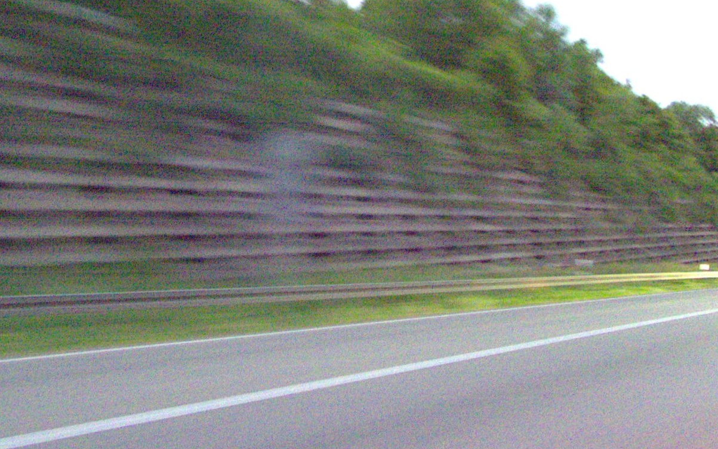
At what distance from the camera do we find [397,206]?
21778mm

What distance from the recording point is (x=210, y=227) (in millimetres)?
15713

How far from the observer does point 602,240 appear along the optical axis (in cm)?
3418

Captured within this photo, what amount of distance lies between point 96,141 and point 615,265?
24.6 metres

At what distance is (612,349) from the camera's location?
382 inches

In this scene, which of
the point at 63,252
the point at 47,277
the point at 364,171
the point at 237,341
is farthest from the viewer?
the point at 364,171

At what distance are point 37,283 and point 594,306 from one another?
15.1 m

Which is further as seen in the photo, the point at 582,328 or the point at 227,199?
the point at 227,199

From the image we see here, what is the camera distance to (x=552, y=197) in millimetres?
30778

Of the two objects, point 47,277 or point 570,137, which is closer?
point 47,277

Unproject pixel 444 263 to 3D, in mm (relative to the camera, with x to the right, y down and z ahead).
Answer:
(3324, 1508, 23925)

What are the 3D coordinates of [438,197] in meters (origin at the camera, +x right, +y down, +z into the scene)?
(3.01, -0.97, 23.60)

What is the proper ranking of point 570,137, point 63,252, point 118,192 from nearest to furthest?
point 63,252
point 118,192
point 570,137

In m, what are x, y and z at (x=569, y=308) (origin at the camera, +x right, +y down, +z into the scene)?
(5.69, 2.24, 16.97)

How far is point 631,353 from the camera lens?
9.33m

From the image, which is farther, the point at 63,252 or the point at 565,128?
the point at 565,128

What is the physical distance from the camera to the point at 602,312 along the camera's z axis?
52.1 ft

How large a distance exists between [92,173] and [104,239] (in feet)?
5.06

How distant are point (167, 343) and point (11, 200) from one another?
576 centimetres

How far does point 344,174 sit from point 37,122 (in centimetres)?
992

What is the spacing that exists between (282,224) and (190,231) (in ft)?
10.4

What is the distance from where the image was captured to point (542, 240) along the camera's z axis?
2939 centimetres

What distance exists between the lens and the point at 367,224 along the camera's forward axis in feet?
67.1
